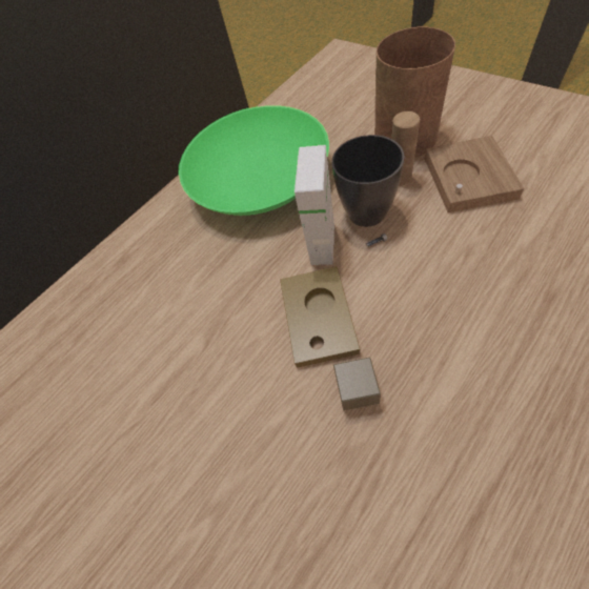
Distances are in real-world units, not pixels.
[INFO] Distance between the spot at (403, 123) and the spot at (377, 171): 2.0 in
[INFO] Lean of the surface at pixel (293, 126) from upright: 43°
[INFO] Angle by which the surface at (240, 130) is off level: 45°
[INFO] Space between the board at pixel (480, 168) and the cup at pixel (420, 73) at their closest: 0.3 in
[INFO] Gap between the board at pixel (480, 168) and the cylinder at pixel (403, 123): 0.8 in
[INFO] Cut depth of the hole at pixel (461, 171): 0.2 in
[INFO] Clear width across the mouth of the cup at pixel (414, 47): 2.8 in
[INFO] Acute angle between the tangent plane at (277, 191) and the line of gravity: 88°
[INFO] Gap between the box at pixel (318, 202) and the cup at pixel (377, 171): 0.2 in
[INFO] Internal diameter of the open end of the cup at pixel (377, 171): 2.4 in
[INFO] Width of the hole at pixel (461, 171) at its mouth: 1.4 in
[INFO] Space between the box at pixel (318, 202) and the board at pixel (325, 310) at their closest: 0.4 in
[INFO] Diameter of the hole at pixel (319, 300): 1.1 in
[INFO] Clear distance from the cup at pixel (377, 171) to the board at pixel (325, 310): 2.2 in
